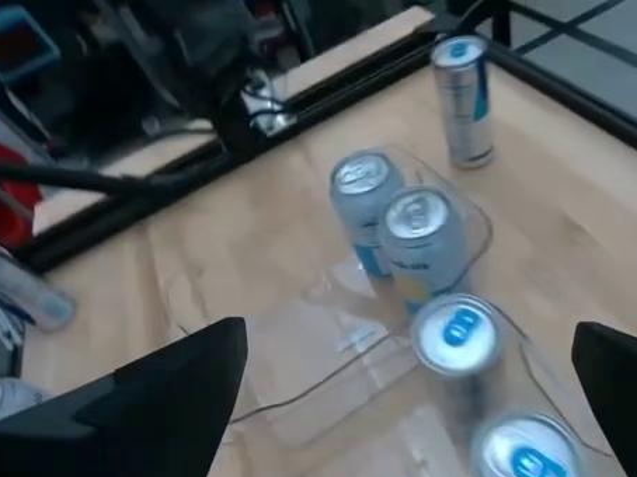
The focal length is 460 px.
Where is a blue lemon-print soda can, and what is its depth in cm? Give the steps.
Pixel: (456, 327)
Opposite edges: (427, 381), (501, 355)
Span in pixels = √((501 − 427)² + (381 − 355)²) = 78 px
Real span ≈ 4.5 cm
Distance = focal length × real span / span in pixels = 460 × 4.5 / 78 = 26.5 cm
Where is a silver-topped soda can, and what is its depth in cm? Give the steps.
Pixel: (525, 456)
Opposite edges: (472, 459), (580, 459)
Span in pixels = 580 − 472 = 108 px
Real span ≈ 4.9 cm
Distance = focal length × real span / span in pixels = 460 × 4.9 / 108 = 20.9 cm
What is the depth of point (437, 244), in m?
0.33
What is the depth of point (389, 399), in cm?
39.3
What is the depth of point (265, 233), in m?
0.56
